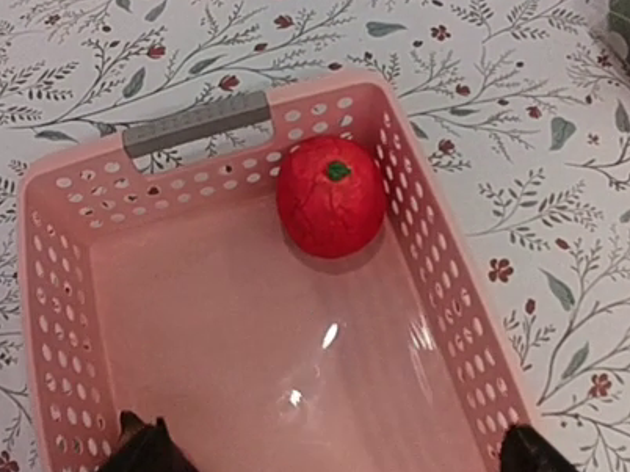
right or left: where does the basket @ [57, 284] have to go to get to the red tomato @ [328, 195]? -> right
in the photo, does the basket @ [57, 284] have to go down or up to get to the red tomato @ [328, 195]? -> up
